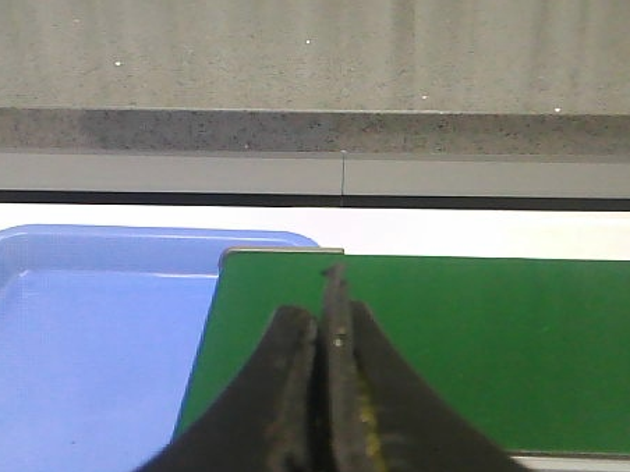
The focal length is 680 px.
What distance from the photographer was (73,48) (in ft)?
2.317

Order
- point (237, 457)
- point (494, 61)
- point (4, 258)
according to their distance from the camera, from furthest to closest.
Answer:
point (494, 61) → point (4, 258) → point (237, 457)

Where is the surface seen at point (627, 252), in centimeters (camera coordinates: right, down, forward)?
(24.6, 1.3, 54.2)

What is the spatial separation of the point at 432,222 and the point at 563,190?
0.386ft

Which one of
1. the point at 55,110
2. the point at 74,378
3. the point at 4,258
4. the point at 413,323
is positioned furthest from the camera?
the point at 55,110

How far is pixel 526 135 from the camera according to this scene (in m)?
0.565

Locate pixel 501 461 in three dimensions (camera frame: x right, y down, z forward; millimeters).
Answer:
(19, 23, 71)

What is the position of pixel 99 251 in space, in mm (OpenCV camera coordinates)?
(-163, 11, 523)

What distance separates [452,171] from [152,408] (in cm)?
32.1

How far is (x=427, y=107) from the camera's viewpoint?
22.36 inches

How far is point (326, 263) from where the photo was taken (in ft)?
1.404

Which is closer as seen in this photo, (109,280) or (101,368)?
(101,368)

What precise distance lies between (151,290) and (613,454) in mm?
326

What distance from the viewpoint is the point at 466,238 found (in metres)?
0.567

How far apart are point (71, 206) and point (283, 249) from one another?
269 millimetres

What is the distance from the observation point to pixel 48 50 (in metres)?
0.698

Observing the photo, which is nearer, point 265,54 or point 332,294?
point 332,294

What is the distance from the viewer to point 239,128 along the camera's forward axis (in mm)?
577

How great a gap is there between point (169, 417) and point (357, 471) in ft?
1.169

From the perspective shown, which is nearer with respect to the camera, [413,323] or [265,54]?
[413,323]

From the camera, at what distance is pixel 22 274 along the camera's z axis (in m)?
0.525

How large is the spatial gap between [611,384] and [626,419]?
21 millimetres

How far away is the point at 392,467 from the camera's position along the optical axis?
0.070 metres
